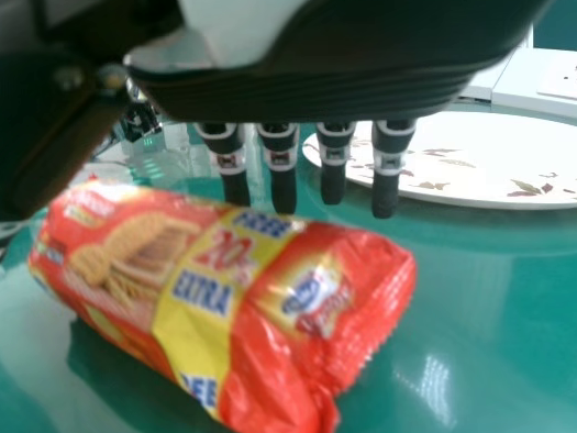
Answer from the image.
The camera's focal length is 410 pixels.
In the actual world, the packet @ [221, 285] is how far from the spot at pixel [521, 363] (m)? Answer: 0.107
In the actual world, the spot at pixel [548, 410] is how far from the spot at pixel [331, 248] (m)? Answer: 0.087
In the actual world, the spot at pixel [423, 258] is how far from the spot at pixel [82, 359] (m)? Answer: 0.161
